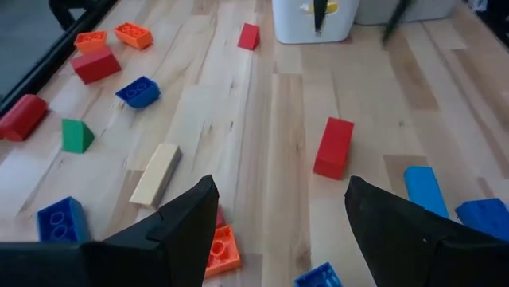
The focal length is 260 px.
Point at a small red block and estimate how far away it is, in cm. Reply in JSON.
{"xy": [332, 151], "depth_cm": 26.3}
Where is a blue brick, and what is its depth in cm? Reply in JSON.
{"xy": [140, 92], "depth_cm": 35.0}
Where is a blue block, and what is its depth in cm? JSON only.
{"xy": [60, 218], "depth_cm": 24.5}
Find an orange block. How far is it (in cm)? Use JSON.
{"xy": [223, 257], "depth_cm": 21.8}
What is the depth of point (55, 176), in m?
0.296
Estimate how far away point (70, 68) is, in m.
0.424
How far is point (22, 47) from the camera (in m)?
2.105
